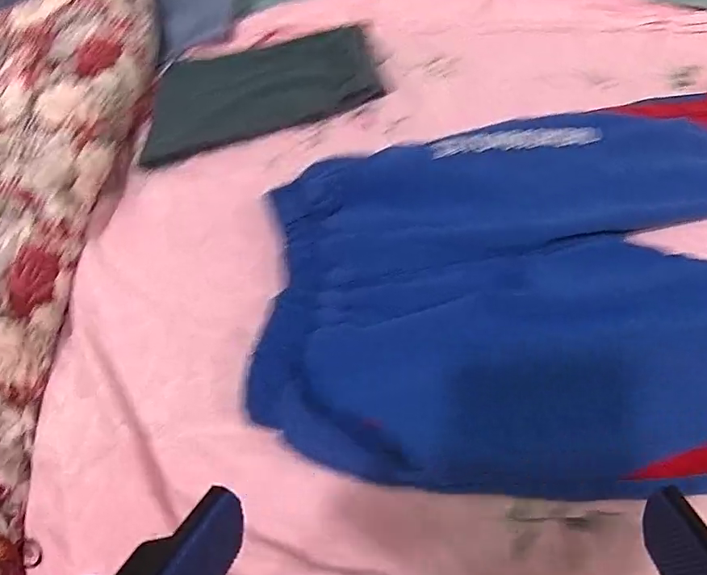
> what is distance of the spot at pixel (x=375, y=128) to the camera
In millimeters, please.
It's about 455 mm away.
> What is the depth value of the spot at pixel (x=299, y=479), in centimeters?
The depth is 28 cm.
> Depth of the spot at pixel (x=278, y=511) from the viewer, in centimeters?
It's roughly 27 cm from the lens.
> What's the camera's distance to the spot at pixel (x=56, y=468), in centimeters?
32 cm or so.
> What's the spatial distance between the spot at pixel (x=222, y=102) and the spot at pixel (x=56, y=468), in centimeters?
approx 38 cm
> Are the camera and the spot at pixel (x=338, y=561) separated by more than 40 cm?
No
